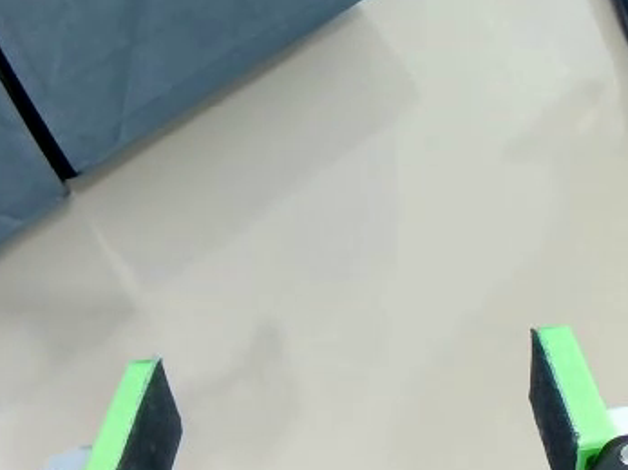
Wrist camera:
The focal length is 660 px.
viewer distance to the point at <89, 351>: 354 mm.
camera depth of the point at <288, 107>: 403 mm.
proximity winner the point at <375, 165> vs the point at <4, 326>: The point at <4, 326>.
